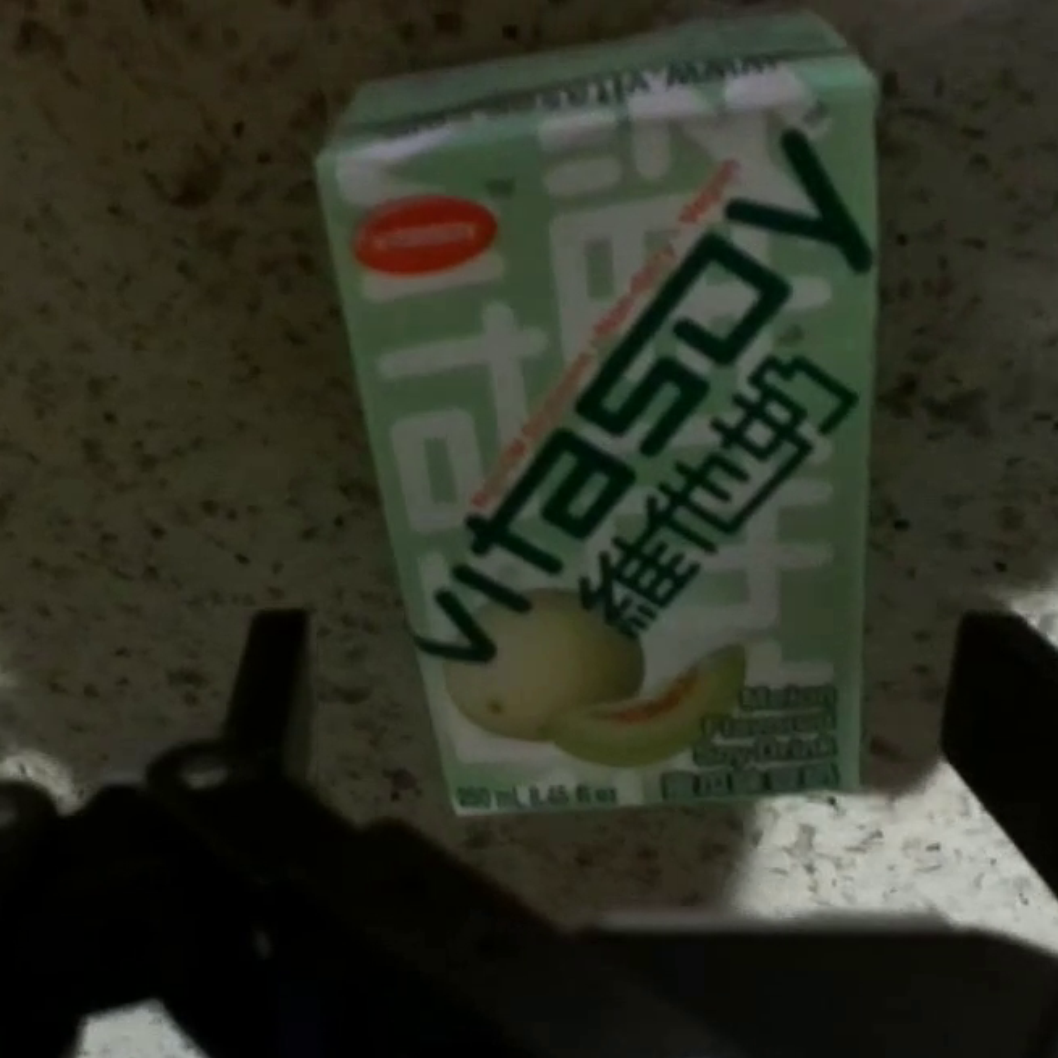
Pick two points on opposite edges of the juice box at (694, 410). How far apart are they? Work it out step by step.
Actual span ≈ 6.3 cm
Edge pixels: (371, 444), (871, 392)
Span in pixels = √((871 - 371)² + (444 - 392)²) = 503 px
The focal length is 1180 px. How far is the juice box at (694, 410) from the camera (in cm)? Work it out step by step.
Depth = focal length × actual span / span in pixels = 1180 × 6.3 / 503 = 14.8 cm
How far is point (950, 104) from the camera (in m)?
0.168
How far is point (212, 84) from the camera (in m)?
0.176
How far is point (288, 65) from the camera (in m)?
0.173
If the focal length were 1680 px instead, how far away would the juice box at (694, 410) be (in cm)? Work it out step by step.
Depth = focal length × actual span / span in pixels = 1680 × 6.3 / 503 = 21.0 cm
